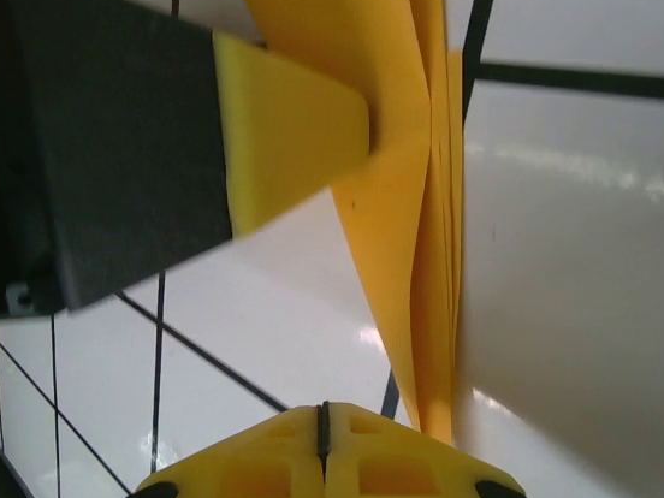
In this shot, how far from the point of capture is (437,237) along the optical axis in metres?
0.103

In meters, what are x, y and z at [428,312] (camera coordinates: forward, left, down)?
(0.107, -0.021, 0.014)

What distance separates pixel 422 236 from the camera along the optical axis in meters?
0.105

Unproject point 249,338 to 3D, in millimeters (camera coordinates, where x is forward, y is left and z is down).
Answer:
(149, 26, 28)

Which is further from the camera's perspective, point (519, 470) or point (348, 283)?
point (348, 283)

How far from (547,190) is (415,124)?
0.030 meters

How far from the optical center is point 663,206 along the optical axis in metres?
0.079

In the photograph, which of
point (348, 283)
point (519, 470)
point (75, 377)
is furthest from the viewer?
point (75, 377)

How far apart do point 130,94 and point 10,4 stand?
0.066 ft

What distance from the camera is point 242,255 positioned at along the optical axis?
0.145 metres

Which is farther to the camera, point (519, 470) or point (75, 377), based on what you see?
point (75, 377)

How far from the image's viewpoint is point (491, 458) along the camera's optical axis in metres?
0.104

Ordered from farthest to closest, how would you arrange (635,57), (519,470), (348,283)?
(348,283), (519,470), (635,57)

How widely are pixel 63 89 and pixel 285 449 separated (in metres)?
0.066

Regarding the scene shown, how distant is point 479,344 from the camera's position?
0.334 ft

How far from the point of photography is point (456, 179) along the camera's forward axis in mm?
99

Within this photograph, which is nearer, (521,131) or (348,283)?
(521,131)

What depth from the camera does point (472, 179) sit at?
0.321ft

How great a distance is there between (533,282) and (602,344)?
16 millimetres

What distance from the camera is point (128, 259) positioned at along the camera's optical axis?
0.082 metres

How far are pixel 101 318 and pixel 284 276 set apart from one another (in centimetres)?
12.2

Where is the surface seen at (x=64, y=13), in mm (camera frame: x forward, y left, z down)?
(70, 40, -35)

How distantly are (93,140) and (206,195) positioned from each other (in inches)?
0.78
